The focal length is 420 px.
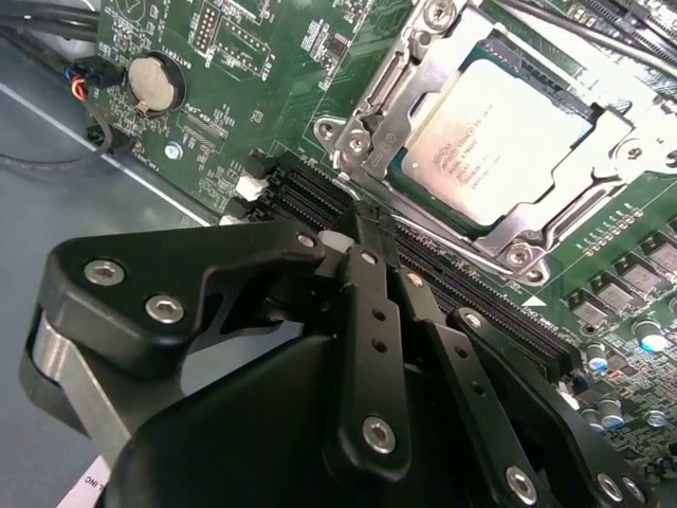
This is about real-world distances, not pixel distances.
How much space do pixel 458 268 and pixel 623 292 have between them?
56 mm

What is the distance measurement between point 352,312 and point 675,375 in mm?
150

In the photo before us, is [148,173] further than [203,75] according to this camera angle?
Yes

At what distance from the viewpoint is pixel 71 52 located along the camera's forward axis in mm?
185

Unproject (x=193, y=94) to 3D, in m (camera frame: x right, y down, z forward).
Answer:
(-0.056, -0.061, 0.162)

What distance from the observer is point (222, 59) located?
151mm

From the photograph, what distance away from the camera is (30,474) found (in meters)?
0.10

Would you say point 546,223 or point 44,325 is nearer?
point 44,325

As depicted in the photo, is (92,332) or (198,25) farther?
(198,25)

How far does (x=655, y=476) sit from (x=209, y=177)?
9.34 inches

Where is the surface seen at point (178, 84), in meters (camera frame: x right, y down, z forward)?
(-0.060, -0.064, 0.158)

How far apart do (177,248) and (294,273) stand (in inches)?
1.23

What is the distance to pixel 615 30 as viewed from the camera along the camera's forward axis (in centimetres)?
11.2

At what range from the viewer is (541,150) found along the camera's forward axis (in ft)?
0.42

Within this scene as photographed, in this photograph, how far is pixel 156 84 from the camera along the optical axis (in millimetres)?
158

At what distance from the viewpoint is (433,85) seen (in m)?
0.13

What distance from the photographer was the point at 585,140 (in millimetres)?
122
